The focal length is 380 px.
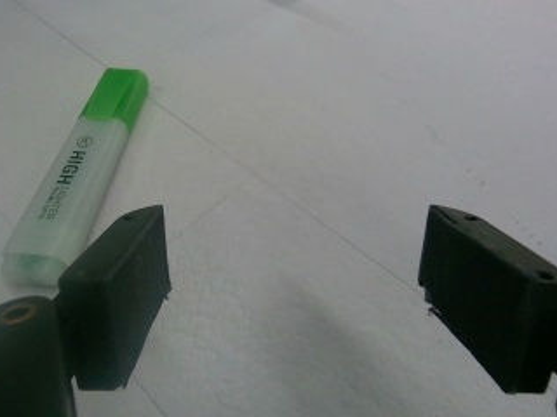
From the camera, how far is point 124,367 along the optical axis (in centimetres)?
7.1

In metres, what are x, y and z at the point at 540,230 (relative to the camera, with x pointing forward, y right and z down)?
(0.172, 0.116, 0.010)

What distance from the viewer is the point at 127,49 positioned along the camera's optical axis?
231 millimetres

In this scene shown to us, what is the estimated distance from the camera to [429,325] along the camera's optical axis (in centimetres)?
14.3

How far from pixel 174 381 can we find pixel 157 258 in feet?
0.190

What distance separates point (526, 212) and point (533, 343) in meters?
0.130

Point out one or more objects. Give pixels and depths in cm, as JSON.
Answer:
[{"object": "highlighter", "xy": [79, 178], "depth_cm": 15.2}]

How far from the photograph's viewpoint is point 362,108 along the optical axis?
21.1 cm

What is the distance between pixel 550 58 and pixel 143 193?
267 mm

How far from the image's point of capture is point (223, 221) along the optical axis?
0.163 m

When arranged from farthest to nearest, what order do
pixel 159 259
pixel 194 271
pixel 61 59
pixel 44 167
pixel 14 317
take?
pixel 61 59 → pixel 44 167 → pixel 194 271 → pixel 159 259 → pixel 14 317

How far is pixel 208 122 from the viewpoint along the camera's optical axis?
7.77 inches

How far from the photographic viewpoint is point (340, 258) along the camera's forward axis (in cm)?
15.7

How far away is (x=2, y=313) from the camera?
62 millimetres

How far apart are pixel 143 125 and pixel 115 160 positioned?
32 millimetres

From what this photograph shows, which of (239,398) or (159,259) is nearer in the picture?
(159,259)

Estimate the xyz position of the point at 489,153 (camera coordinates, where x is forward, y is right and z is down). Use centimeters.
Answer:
(19.7, 10.8, -2.8)

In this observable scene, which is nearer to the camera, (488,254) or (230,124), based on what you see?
(488,254)
